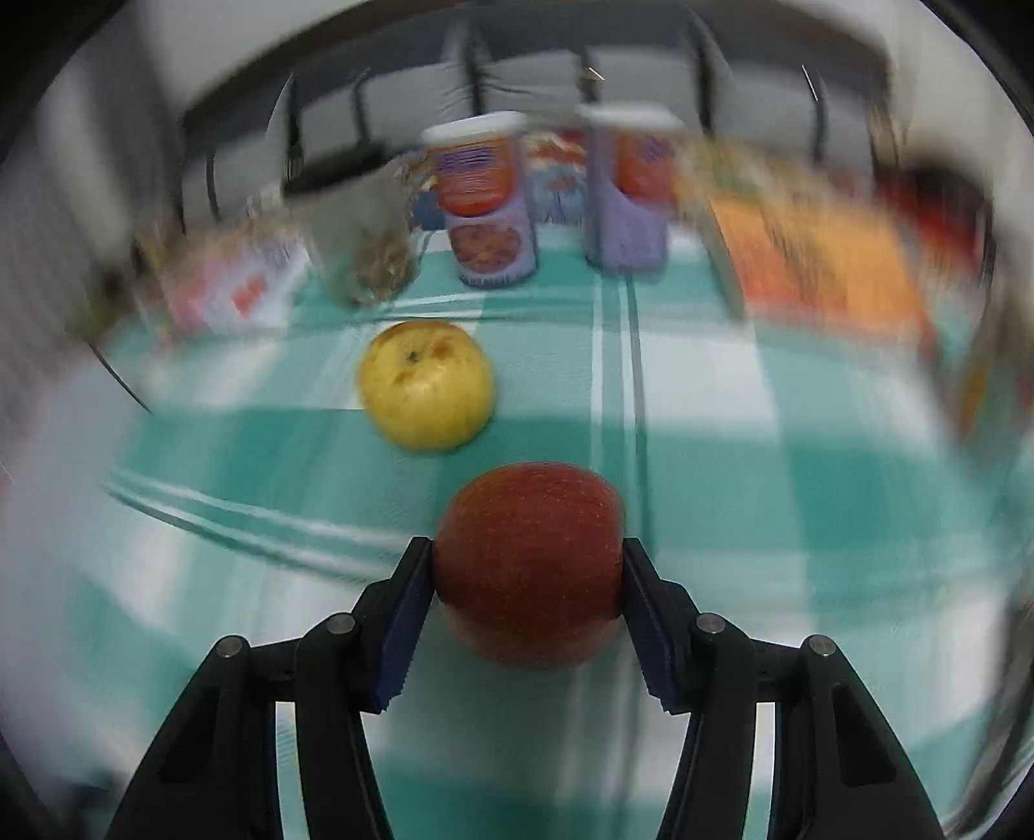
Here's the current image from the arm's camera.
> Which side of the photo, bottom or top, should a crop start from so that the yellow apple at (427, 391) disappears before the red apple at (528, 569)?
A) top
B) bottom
A
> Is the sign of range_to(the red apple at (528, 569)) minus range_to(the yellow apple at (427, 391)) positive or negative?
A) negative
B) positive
A
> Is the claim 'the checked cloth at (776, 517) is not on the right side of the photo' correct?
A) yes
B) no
B
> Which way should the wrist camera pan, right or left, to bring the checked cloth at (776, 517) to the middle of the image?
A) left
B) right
B
